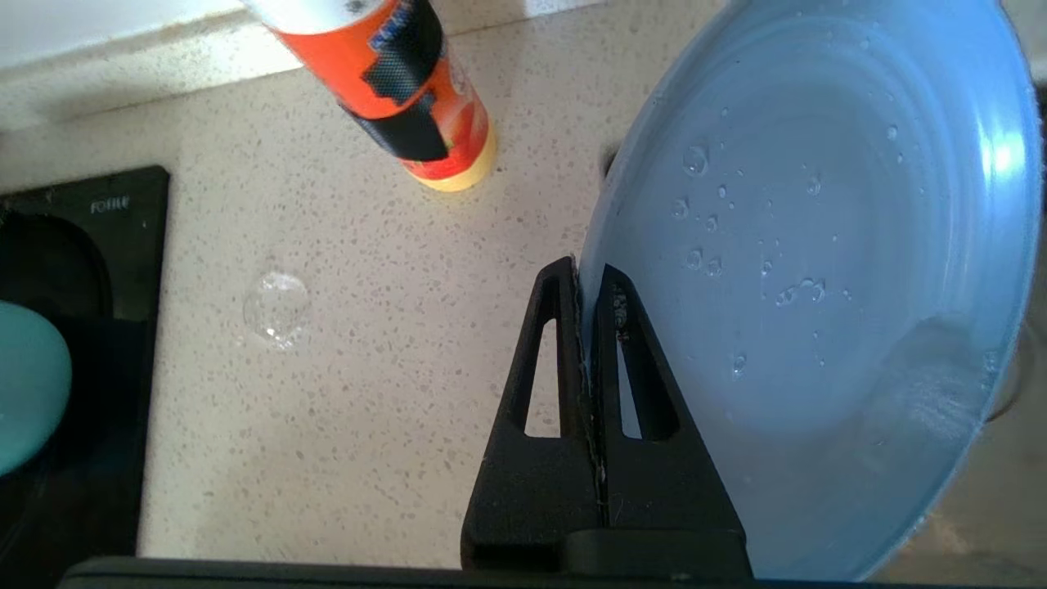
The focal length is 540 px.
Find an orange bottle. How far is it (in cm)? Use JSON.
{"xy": [401, 89], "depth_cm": 20.5}
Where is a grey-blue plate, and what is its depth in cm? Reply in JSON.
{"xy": [810, 270], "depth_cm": 18.0}
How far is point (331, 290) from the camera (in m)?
0.313
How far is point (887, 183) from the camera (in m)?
0.184
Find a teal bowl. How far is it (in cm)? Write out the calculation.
Pixel: (24, 393)
Edges: (35, 312), (35, 454)
Apparent span = 454 − 312 = 142 px
Actual span ≈ 8.6 cm
Distance = focal length × actual span / apparent span = 540 × 8.6 / 142 = 32.7 cm
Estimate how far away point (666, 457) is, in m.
0.083
